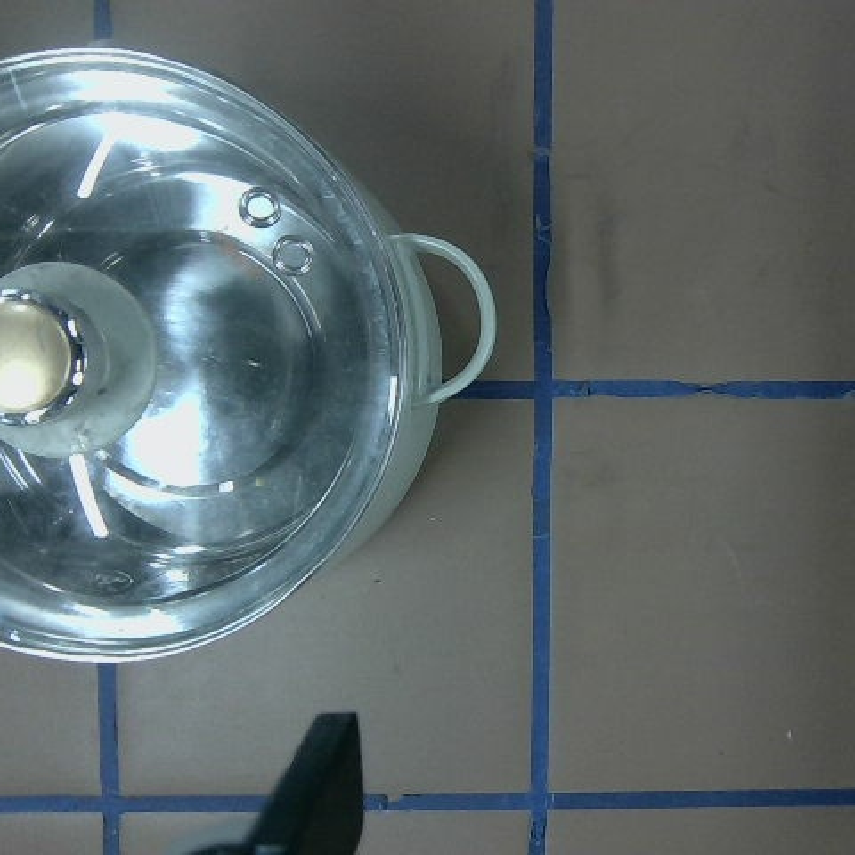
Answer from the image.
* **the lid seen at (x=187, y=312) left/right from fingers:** 7 inches left
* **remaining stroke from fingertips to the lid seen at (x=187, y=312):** 10 inches
